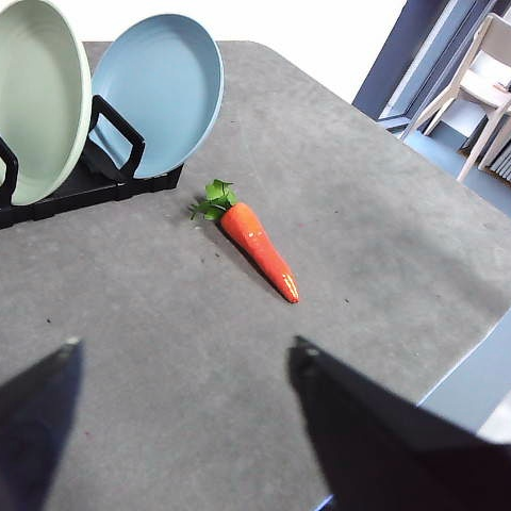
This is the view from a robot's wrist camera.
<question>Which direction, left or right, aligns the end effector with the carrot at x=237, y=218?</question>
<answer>Measured against the claw, the carrot at x=237, y=218 lies right.</answer>
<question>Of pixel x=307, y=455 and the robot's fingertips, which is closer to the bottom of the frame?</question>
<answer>Pixel x=307, y=455 is closer to the bottom edge than the robot's fingertips.</answer>
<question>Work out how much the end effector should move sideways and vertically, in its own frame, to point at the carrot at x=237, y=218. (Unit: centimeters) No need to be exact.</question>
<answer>In the gripper's frame, pointing the fingers straight at the carrot at x=237, y=218 calls for a shift of 6 centimeters right and 9 centimeters down.</answer>
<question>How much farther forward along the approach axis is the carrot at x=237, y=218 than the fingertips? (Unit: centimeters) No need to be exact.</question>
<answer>The gripper's remaining advance to be level with the carrot at x=237, y=218 is 43 centimeters.</answer>
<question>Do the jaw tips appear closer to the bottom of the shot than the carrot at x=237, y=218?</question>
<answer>Yes.</answer>
